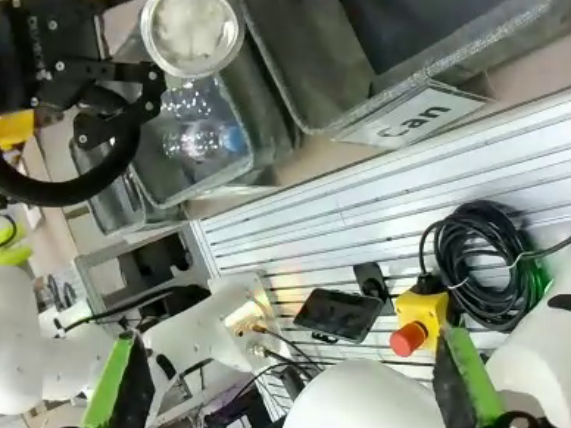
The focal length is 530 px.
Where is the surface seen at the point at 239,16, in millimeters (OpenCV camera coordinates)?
(-25, -107, 275)

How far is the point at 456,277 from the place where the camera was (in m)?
0.660

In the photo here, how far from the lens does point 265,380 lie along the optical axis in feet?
3.738

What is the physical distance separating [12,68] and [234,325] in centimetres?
85.2

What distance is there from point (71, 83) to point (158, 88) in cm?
5.5

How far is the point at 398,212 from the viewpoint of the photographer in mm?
730

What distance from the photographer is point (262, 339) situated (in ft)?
3.498

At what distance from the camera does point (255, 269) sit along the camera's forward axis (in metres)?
1.074

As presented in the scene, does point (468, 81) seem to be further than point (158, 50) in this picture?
Yes

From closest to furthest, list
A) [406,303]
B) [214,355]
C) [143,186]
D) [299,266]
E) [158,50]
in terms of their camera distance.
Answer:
1. [158,50]
2. [406,303]
3. [143,186]
4. [299,266]
5. [214,355]

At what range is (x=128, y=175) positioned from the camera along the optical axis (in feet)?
3.441

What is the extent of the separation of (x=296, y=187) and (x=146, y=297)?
1.794 m

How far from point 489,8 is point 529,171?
239 millimetres

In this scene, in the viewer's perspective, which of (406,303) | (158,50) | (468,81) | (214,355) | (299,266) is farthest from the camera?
(214,355)

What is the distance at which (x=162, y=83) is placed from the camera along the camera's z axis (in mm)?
318

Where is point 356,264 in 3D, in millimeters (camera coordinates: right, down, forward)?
(113, 79, 835)

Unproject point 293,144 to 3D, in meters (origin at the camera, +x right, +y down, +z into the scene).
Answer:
(0.009, -0.079, 0.605)

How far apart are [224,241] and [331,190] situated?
1.264 feet

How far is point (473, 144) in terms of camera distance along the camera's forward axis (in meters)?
0.594

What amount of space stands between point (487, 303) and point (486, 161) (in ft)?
0.588

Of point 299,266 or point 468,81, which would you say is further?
point 299,266

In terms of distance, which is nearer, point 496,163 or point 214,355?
point 496,163

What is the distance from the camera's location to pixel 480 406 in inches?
4.00
